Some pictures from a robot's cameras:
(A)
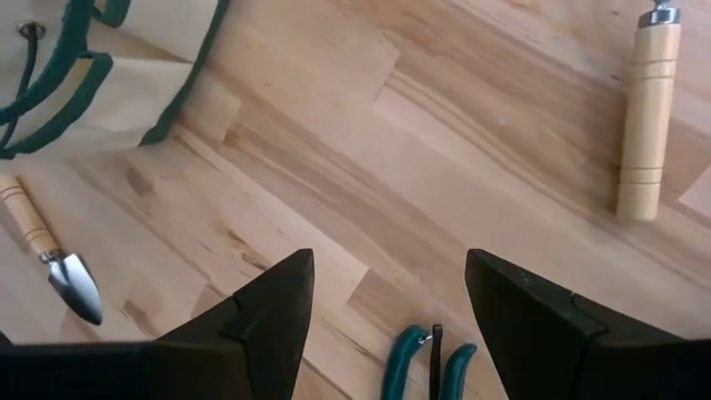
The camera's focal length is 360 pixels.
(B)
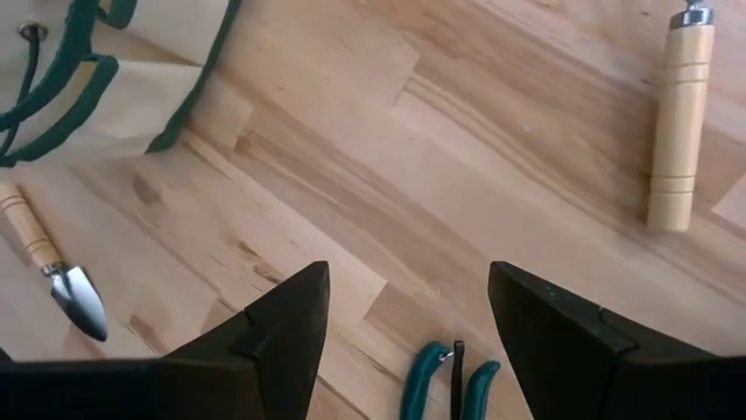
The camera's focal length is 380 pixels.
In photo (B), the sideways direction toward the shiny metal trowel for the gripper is left.
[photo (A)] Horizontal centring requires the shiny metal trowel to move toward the right.
